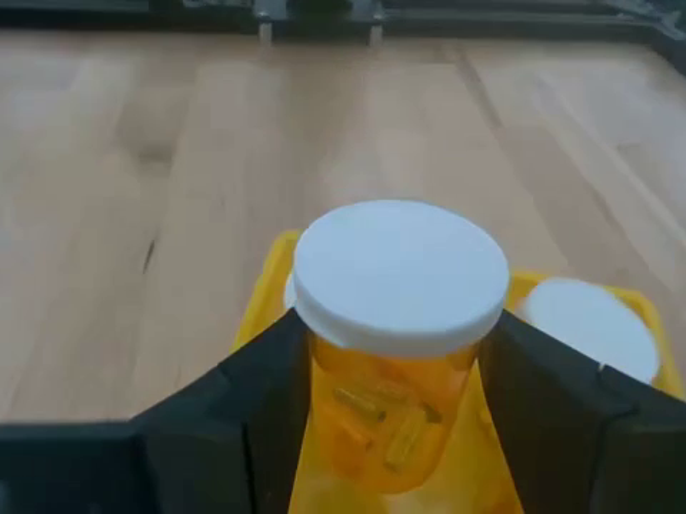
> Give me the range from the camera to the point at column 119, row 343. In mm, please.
Its depth is about 220 mm.
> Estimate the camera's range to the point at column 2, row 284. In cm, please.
The point at column 2, row 284 sits about 23.8 cm away.
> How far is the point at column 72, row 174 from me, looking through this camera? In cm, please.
About 29.8 cm from the camera.
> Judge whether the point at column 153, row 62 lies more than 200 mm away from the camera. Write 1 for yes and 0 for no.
1
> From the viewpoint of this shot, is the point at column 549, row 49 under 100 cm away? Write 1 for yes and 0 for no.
1
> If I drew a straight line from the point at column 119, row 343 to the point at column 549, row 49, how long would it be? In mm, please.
My estimate is 493 mm.
